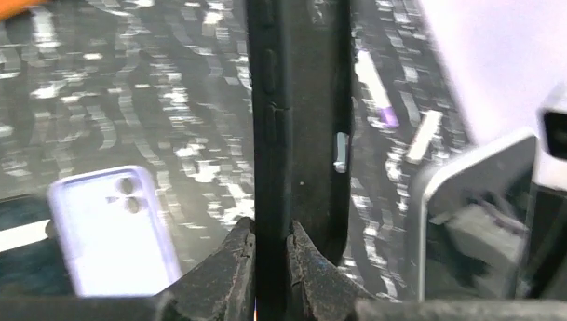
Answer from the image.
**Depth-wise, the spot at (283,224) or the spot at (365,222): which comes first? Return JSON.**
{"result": "spot at (283,224)"}

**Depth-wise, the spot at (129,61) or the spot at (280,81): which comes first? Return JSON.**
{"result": "spot at (280,81)"}

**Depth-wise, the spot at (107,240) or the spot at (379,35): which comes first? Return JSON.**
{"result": "spot at (107,240)"}

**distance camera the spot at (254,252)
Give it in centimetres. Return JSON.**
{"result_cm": 11.8}

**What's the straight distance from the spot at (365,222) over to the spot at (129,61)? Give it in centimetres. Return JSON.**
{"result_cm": 32.3}

